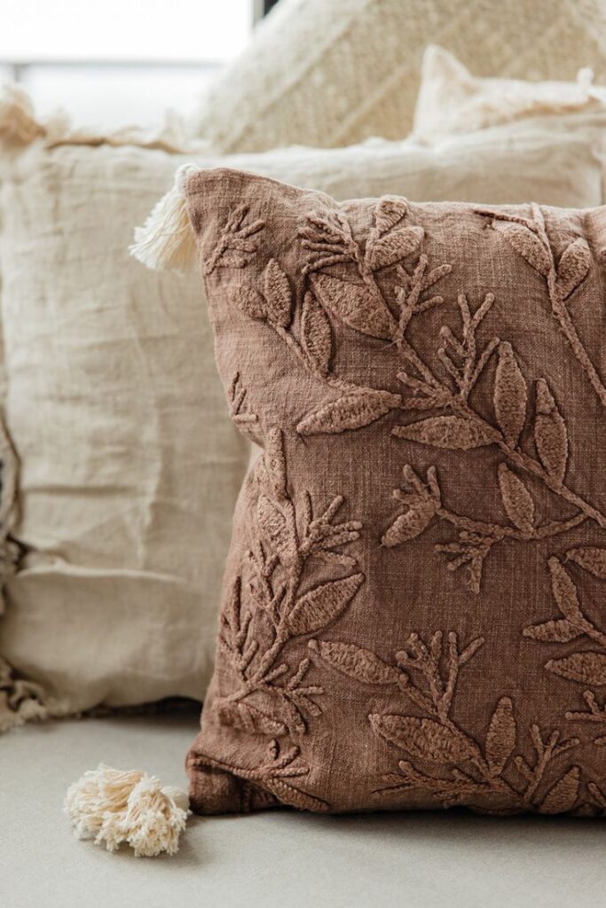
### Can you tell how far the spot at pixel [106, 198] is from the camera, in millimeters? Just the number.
1181

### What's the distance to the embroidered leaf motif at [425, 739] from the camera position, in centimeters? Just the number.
96.3

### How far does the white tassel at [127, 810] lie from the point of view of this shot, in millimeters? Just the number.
978

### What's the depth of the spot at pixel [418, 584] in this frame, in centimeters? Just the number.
95.6

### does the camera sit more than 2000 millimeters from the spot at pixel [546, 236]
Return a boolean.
false

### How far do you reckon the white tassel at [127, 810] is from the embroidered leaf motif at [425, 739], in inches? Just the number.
8.1

